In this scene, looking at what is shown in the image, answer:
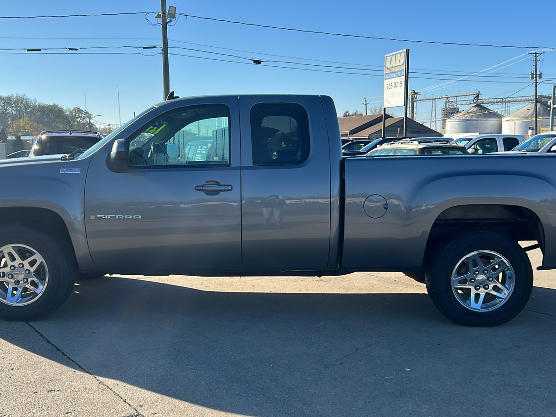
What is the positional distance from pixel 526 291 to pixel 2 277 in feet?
15.2

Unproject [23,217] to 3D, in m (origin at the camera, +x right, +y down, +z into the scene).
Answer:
(-2.33, 0.09, 4.69)

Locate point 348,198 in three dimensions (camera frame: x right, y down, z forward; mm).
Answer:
(604, -90, 4472)

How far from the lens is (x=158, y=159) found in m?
4.54

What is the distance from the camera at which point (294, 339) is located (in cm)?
429

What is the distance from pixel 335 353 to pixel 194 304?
6.00 feet

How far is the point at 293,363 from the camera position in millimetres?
3806

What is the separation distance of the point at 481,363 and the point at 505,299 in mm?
953

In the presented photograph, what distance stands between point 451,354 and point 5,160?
14.4 ft

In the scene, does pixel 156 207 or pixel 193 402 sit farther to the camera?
pixel 156 207

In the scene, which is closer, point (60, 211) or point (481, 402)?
point (481, 402)

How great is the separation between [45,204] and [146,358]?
1.65 meters

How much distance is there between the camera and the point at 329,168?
4.48 m

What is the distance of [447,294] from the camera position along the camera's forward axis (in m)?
4.60

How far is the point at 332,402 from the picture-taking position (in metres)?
3.23

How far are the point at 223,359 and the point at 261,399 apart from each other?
69 cm

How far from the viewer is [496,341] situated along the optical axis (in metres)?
4.35

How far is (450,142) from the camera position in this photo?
58.7ft

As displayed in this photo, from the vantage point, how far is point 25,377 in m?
3.54

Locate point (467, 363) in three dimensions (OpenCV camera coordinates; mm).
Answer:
(1405, 1148, 3867)

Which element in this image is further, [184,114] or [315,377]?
[184,114]
